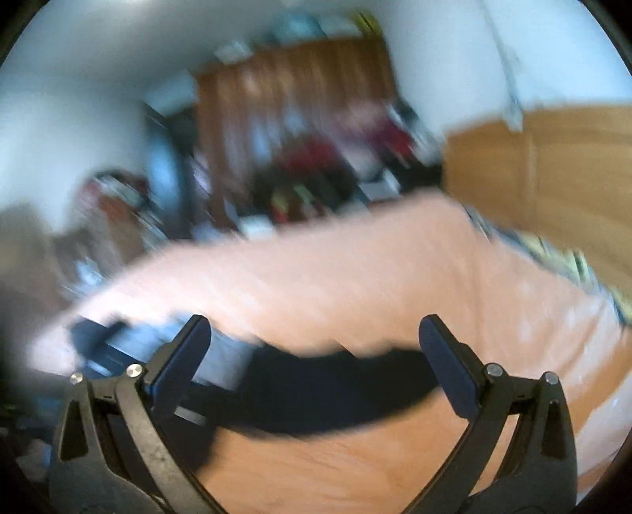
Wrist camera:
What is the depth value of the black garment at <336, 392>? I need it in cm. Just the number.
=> 35.8
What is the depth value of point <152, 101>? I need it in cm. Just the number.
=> 205.8
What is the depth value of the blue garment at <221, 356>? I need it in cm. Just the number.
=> 46.2
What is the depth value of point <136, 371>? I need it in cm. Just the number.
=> 7.8
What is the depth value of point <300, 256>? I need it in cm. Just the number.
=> 95.3
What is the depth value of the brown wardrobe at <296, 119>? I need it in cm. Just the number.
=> 195.4
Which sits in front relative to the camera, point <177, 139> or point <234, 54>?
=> point <234, 54>
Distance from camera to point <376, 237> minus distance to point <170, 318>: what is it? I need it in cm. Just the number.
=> 25.7
